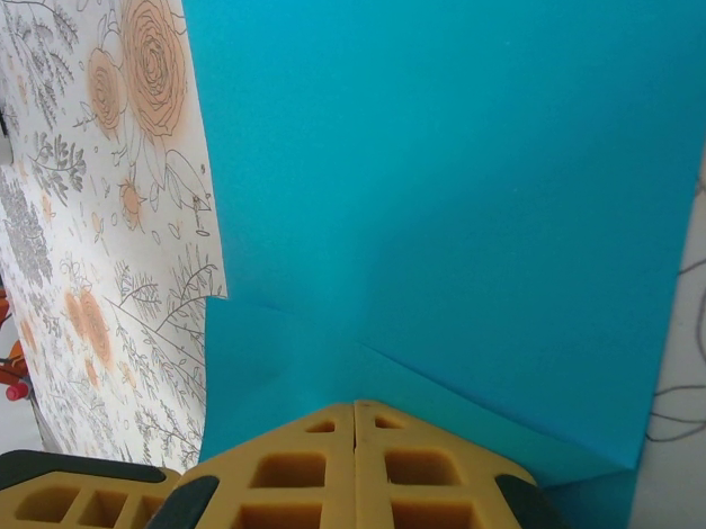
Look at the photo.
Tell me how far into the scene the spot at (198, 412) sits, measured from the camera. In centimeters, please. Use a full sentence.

Seen from the camera, the spot at (198, 412) lies at a depth of 16.3 cm.

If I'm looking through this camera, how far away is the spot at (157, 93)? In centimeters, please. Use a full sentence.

The spot at (157, 93) appears at a camera distance of 12.4 cm.

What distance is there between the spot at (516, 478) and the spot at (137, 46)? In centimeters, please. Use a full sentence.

Taking depth into account, the spot at (516, 478) and the spot at (137, 46) are 14.1 cm apart.

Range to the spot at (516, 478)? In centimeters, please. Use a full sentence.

The camera sees the spot at (516, 478) at a depth of 6.3 cm.

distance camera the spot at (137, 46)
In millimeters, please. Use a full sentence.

The depth of the spot at (137, 46) is 126 mm.

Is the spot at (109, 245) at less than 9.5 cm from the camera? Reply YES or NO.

NO

